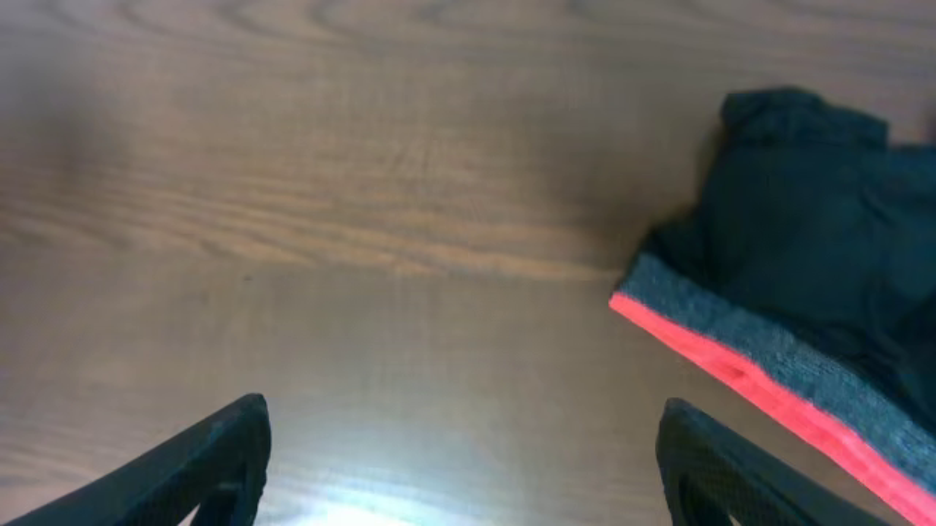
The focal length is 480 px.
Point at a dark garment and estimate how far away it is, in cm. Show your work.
Position in the image: (805, 240)
Edges: (790, 329), (905, 147)
Span in pixels = sqrt((905 - 790)**2 + (329 - 147)**2) = 215 px
Real span ~ 14.4 cm
Depth = focal length * real span / span in pixels = 480 * 14.4 / 215 = 32.1 cm
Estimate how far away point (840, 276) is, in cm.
31.8
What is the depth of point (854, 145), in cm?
32.2
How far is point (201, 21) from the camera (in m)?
0.454
